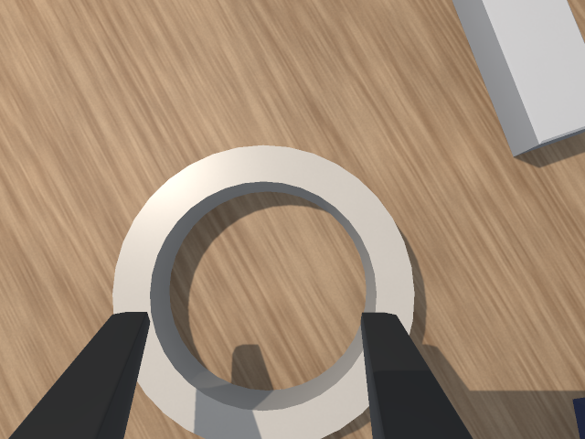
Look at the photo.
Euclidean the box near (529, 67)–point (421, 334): 0.104m
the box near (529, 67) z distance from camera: 0.165m
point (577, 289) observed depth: 0.180m
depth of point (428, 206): 0.183m
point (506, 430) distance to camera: 0.176m
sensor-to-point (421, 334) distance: 0.179m
